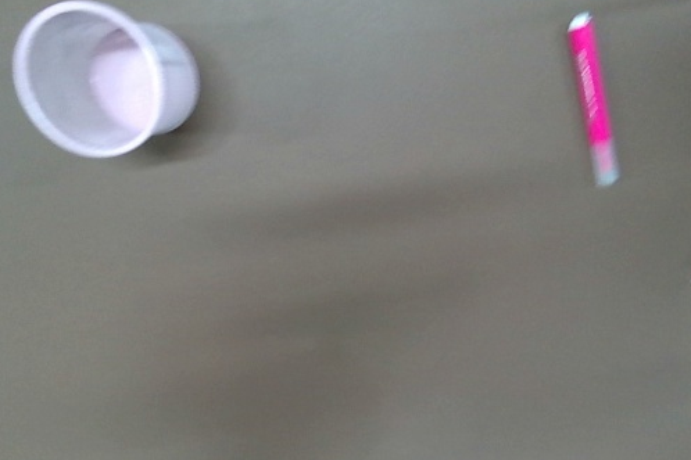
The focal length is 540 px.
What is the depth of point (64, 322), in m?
0.493
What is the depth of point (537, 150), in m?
0.444
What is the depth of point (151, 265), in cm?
47.4
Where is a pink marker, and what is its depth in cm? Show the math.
Position in the image: (582, 31)
Endpoints: (578, 15), (608, 184)
Span in the image = sqrt((608 - 578)**2 + (184 - 15)**2) = 172 px
Real span ~ 13.4 cm
Depth = focal length * real span / span in the image = 540 * 13.4 / 172 = 42.1 cm
